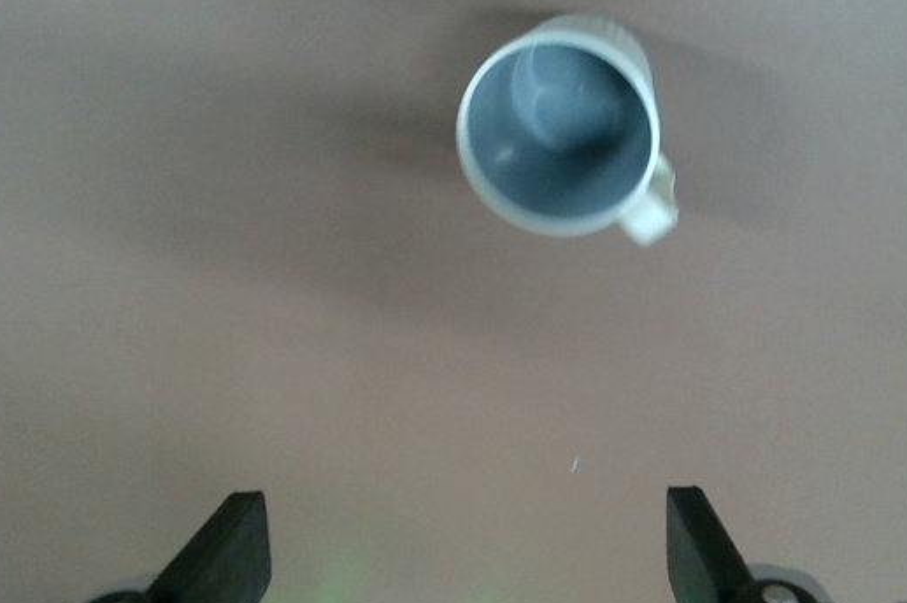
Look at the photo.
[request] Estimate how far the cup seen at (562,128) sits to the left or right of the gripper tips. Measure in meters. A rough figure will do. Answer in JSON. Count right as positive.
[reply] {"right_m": 0.04}
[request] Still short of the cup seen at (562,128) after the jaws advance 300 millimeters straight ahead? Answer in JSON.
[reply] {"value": false}
